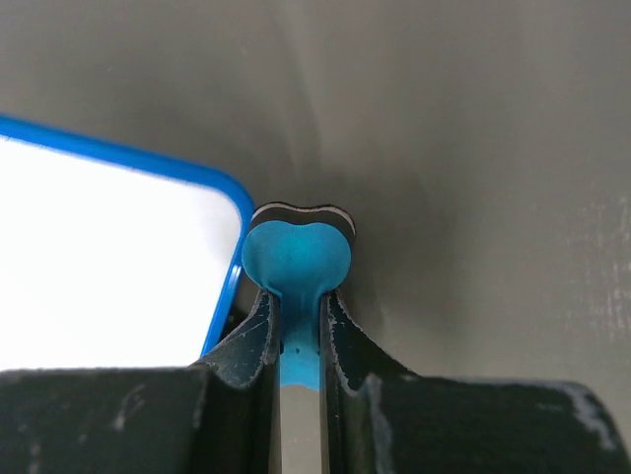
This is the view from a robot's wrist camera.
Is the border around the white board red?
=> No, the border around the white board is blue.
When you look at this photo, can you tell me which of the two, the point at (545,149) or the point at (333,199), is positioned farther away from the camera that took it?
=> The point at (333,199)
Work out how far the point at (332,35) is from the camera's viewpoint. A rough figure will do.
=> 13 centimetres
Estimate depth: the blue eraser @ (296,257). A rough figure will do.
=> 12 centimetres
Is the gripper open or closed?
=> Nearly closed, with a narrow gap
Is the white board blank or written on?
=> The part of the white board in view is blank.
